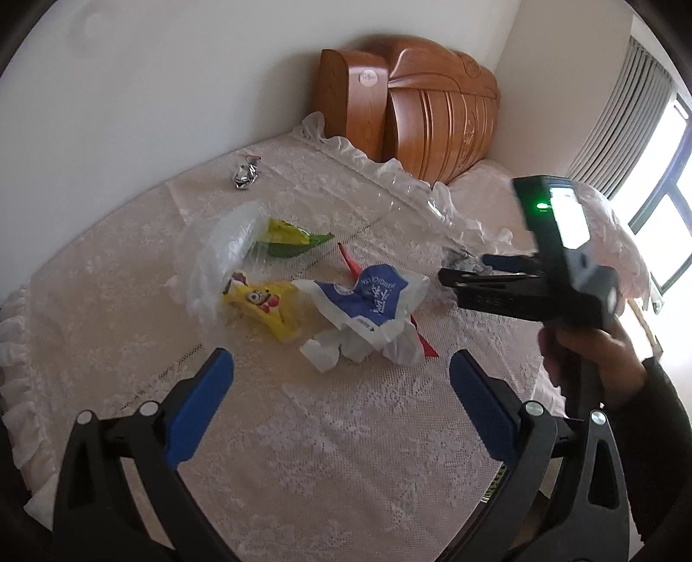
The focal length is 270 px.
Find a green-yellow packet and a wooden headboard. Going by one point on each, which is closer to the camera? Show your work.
Green-yellow packet: pixel (293, 241), depth ≈ 26.8 cm
Wooden headboard: pixel (432, 117), depth ≈ 62.6 cm
Compare the depths: 26.8 < 62.6
Answer: green-yellow packet
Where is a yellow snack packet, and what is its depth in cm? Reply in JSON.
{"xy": [264, 307], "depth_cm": 20.6}
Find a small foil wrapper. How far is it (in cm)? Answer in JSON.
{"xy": [243, 174], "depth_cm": 34.4}
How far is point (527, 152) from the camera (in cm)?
127.7
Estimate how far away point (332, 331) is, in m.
0.24
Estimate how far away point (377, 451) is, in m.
0.19
